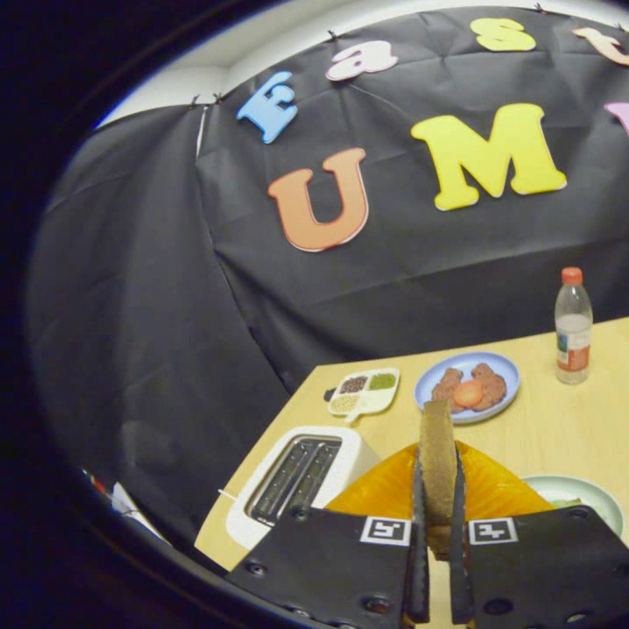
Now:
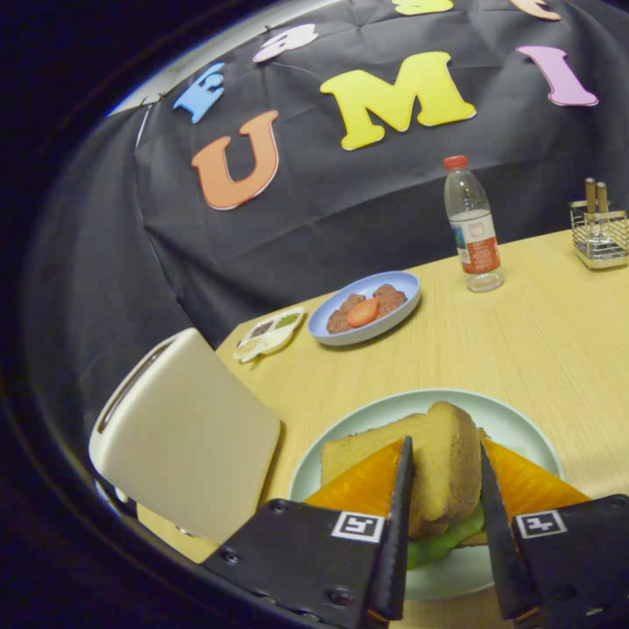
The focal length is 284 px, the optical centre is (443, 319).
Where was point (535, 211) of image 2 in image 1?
[610, 289]
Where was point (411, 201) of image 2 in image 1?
[500, 270]
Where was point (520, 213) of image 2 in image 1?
[598, 290]
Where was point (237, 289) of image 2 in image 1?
[316, 331]
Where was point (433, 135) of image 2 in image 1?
[524, 203]
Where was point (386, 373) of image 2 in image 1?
[498, 455]
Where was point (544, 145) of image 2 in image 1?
[626, 222]
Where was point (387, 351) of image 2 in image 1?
[495, 433]
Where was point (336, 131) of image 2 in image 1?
[429, 186]
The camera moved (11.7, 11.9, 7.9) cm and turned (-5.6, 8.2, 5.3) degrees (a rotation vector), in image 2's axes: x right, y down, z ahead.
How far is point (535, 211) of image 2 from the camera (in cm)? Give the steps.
Match in image 1: (610, 289)
Lens distortion: too large to triangulate
Depth by eye ≈ 69.9 cm
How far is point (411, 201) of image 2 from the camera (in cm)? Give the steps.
Match in image 1: (500, 270)
Lens distortion: too large to triangulate
Depth by eye ≈ 67.4 cm
